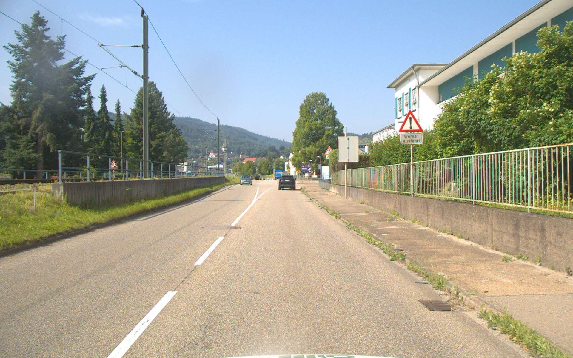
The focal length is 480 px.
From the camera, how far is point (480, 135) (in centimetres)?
1297

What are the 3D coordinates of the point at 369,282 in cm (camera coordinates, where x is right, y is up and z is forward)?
(119, -153, 729)

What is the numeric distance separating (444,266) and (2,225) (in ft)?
30.0

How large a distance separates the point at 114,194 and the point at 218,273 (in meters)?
13.7

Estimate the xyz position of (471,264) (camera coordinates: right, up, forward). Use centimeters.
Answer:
(298, -139, 797)

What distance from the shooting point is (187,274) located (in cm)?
750

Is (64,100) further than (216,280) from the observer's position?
Yes

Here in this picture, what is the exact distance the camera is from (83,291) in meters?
6.43

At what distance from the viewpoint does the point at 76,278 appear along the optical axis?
7262 mm

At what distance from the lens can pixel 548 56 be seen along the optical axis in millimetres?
10588

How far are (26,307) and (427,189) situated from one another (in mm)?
11537

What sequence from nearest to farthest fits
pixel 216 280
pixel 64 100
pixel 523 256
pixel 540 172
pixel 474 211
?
pixel 216 280 < pixel 523 256 < pixel 540 172 < pixel 474 211 < pixel 64 100

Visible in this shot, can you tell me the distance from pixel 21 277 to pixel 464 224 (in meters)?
9.11

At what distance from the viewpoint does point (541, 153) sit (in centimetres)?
818

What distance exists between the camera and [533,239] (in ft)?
26.9

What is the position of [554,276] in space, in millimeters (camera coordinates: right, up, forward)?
(3831, -1391, 7020)

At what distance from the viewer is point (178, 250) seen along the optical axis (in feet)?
33.2

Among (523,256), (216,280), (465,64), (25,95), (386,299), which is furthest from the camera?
(25,95)

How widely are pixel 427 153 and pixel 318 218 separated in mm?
4633

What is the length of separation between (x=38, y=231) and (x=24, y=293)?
5091mm

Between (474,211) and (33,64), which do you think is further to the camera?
(33,64)

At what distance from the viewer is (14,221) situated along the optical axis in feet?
36.1

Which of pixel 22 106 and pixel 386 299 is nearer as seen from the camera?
pixel 386 299
